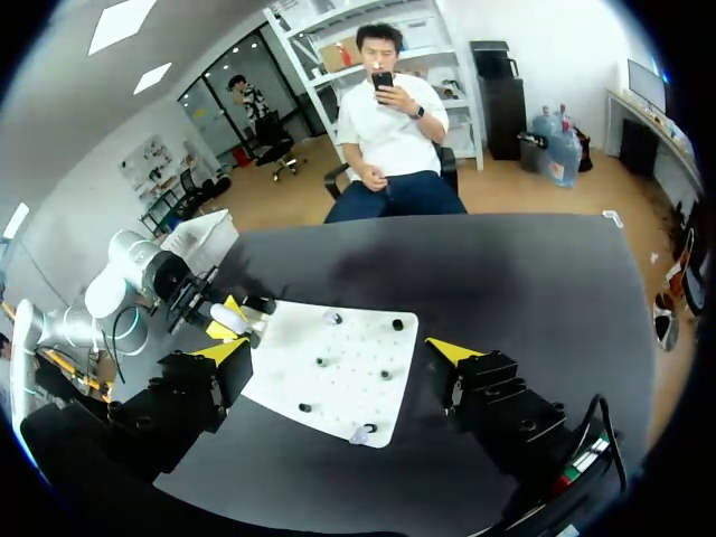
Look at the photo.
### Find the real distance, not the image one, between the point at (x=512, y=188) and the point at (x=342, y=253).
157 cm.

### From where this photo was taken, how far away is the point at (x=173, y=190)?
317 cm.

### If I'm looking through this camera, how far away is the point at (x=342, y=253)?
39 cm.

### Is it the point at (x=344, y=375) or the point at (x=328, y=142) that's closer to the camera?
The point at (x=344, y=375).

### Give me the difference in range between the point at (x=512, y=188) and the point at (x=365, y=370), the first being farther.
106 cm.

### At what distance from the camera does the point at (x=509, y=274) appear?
25 cm.

